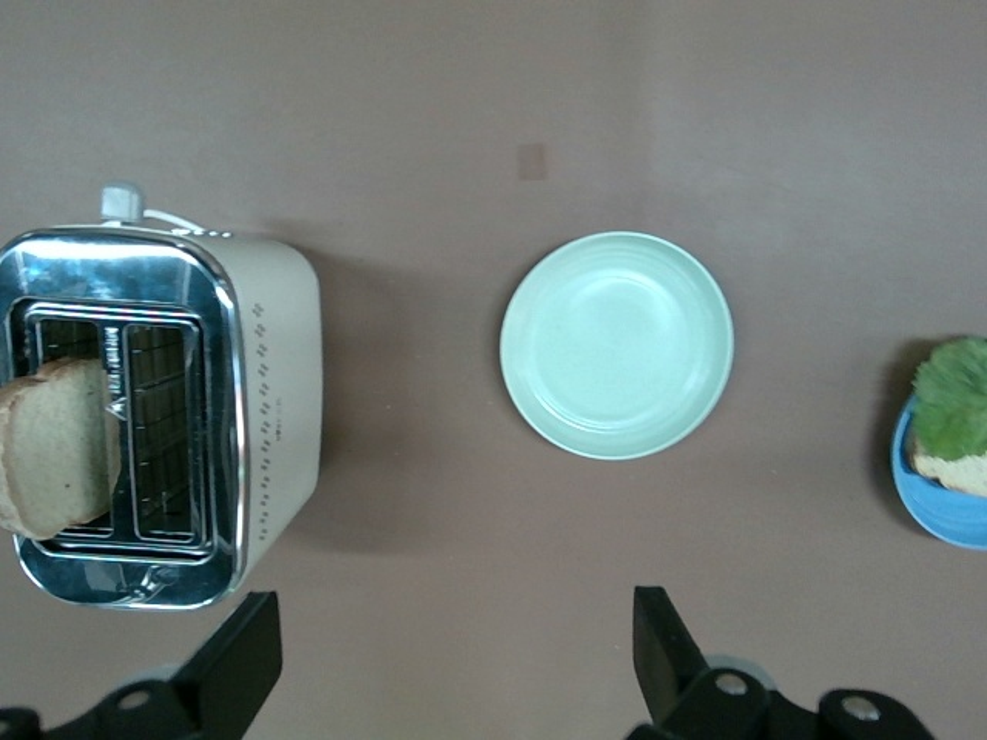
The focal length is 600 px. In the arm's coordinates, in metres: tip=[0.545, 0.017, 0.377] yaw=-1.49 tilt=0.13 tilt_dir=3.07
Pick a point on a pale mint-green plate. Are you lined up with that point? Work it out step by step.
Pale mint-green plate: at (619, 327)
Where the gripper would land: (495, 355)
Error right in the picture: about 0.109 m
Error up in the picture: about 0.024 m
Picture right, in the arm's axes = (cos(yaw), sin(yaw)) = (cos(-1.49), sin(-1.49)) = (0.081, -0.997)
Picture up, in the arm's axes = (-sin(yaw), cos(yaw)) = (0.997, 0.081)
Move = error right * picture right + error up * picture up = 0.109 * (0.081, -0.997) + 0.024 * (0.997, 0.081) = (0.033, -0.107) m
Target = tip + move = (0.545, 0.017) + (0.033, -0.107) = (0.578, -0.090) m
Distance to move = sqrt(0.033^2 + (-0.107)^2) = 0.112 m
Lined up (within 0.02 m)? 0.112 >= 0.02, so no
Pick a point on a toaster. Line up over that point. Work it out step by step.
Toaster: at (196, 316)
Where the gripper would land: (495, 355)
Error right in the picture: about -0.171 m
Error up in the picture: about 0.059 m
Picture right, in the arm's axes = (cos(yaw), sin(yaw)) = (cos(-1.49), sin(-1.49)) = (0.081, -0.997)
Picture up, in the arm's axes = (-sin(yaw), cos(yaw)) = (0.997, 0.081)
Move = error right * picture right + error up * picture up = -0.171 * (0.081, -0.997) + 0.059 * (0.997, 0.081) = (0.045, 0.175) m
Target = tip + move = (0.545, 0.017) + (0.045, 0.175) = (0.590, 0.192) m
Distance to move = sqrt(0.045^2 + 0.175^2) = 0.181 m
Lined up before moving (within 0.02 m)? 0.181 >= 0.02, so no
